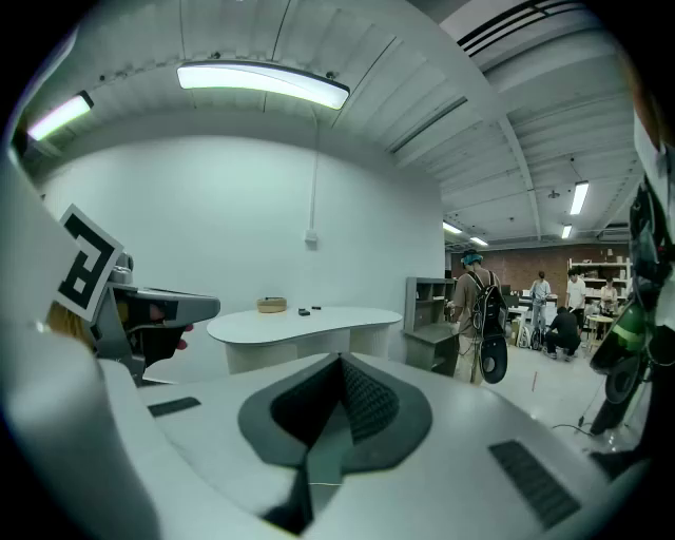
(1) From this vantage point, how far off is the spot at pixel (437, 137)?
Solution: 1.20 m
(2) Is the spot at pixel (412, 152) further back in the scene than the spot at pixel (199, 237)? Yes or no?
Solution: yes
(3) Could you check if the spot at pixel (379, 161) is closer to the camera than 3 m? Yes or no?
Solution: yes
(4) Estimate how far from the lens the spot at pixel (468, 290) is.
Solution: 1.37 m
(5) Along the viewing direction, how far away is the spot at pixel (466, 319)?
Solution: 1.40 m
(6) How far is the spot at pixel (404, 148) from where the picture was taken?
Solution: 1.59 m
